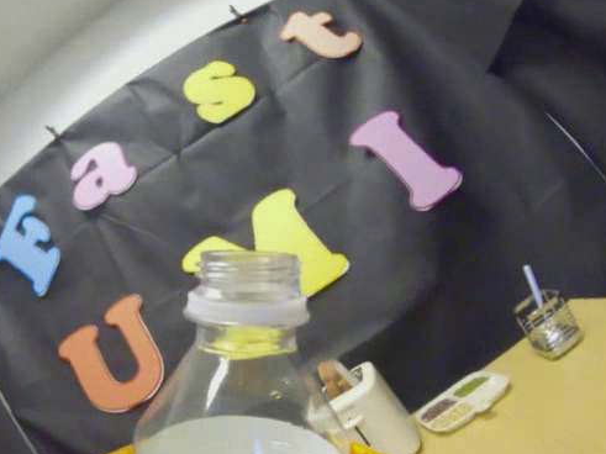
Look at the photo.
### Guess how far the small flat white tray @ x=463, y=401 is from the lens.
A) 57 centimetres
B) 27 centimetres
A) 57 centimetres

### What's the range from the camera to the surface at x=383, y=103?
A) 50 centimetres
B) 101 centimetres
B) 101 centimetres

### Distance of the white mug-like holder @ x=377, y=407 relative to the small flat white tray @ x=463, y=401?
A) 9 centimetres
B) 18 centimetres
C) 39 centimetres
B) 18 centimetres

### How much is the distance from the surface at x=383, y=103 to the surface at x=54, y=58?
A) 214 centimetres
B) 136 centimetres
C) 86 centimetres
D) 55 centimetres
B) 136 centimetres

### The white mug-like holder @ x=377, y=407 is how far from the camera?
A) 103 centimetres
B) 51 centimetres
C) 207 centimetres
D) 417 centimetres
B) 51 centimetres

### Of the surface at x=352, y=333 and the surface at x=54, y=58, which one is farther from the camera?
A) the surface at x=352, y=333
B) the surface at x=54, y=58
B) the surface at x=54, y=58

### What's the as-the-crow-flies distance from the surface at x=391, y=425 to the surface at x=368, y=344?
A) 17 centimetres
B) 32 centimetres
B) 32 centimetres

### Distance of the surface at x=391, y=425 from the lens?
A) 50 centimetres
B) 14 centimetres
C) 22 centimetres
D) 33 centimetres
A) 50 centimetres

